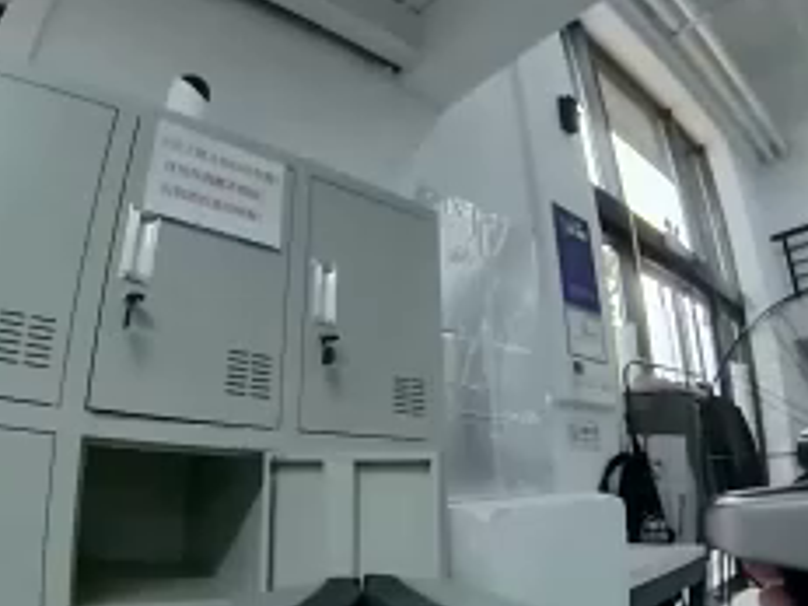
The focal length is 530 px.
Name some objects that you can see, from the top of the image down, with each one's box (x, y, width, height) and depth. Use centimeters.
1. white paper sign: [143, 119, 144, 130]; 72.7 cm
2. grey metal locker: [87, 119, 200, 308]; 68.1 cm
3. grey metal locker: [301, 175, 140, 266]; 86.7 cm
4. white paper sign: [563, 308, 46, 53]; 213.0 cm
5. black backpack: [700, 396, 70, 98]; 207.1 cm
6. black backpack: [598, 434, 77, 109]; 207.5 cm

